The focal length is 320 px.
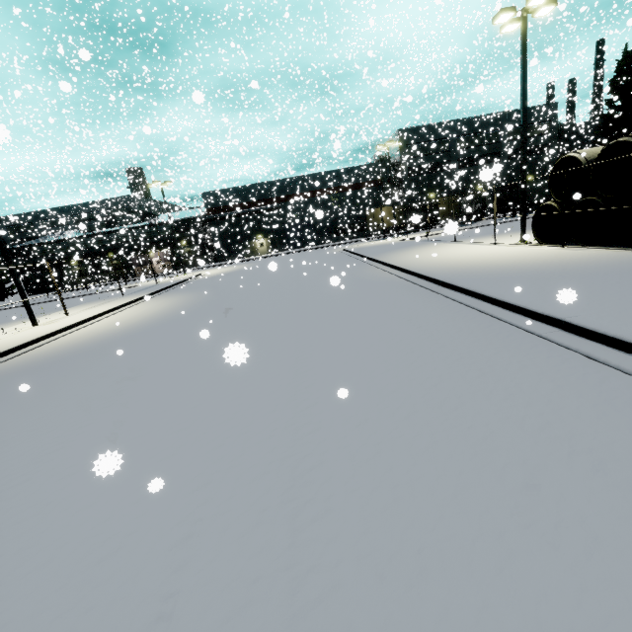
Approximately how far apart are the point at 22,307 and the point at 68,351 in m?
28.9

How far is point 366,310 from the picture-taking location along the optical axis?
9312 mm

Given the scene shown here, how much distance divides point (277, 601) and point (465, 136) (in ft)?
198

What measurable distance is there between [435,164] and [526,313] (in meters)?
51.7

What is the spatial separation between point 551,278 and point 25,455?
11.5 m

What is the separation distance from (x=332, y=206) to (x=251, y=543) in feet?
171

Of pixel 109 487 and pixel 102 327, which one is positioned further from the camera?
pixel 102 327

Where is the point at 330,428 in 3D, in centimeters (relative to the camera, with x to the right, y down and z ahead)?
(19, 145, 409)

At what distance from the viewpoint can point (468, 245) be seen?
1820 centimetres

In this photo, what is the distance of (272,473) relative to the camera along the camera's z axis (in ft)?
11.4

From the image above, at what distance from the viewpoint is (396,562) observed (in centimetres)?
237

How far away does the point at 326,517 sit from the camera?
282 cm

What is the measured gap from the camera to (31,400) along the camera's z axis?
685cm

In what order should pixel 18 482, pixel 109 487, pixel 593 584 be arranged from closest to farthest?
pixel 593 584, pixel 109 487, pixel 18 482

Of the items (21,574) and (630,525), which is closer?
(630,525)

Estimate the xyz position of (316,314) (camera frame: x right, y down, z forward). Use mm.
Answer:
(15, -46, 9875)

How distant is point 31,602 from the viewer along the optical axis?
2.53 meters

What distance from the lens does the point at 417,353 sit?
589cm

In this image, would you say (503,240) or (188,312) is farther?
(503,240)

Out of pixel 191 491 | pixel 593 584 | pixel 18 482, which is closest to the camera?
pixel 593 584

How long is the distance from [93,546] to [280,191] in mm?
51984

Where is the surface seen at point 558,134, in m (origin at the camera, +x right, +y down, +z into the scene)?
(40.80, -30.50, 53.19)

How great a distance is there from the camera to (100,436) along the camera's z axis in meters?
4.87
